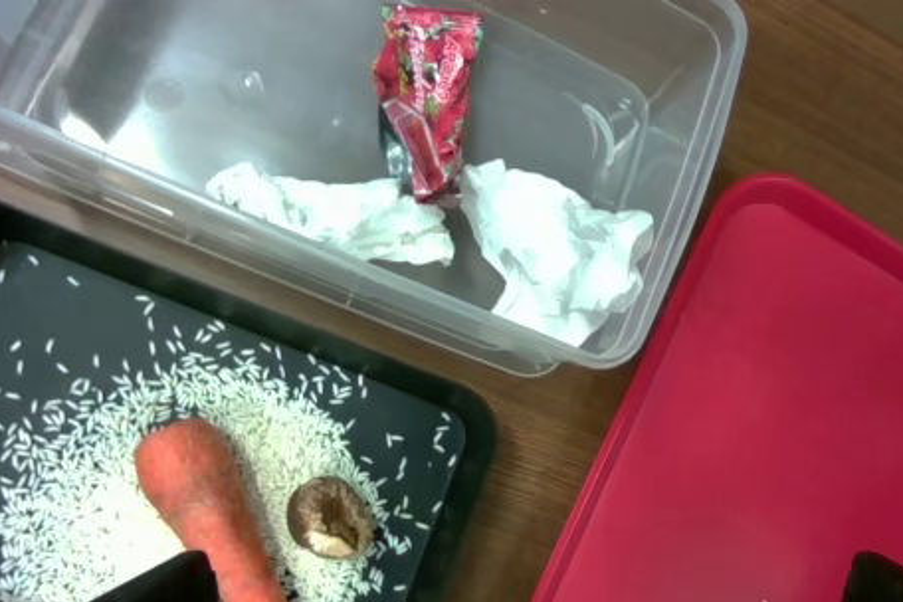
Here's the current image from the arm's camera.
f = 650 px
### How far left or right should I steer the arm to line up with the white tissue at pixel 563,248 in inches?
In the left-right direction, the white tissue at pixel 563,248 is displaced from the claw by 0.5 inches right.

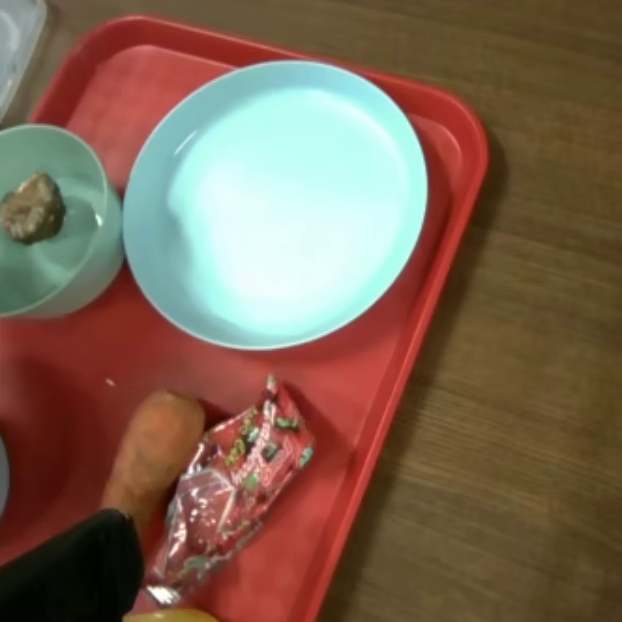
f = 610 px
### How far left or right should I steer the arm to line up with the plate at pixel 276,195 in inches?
In the left-right direction, the plate is displaced from the claw by 2.8 inches left.

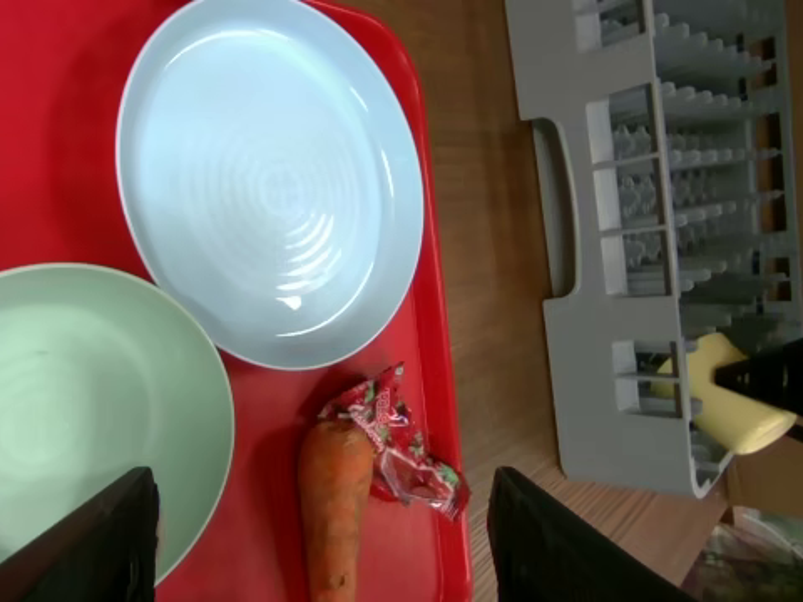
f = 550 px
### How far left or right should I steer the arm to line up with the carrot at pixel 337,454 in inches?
In the left-right direction, the carrot is displaced from the claw by 0.2 inches right.

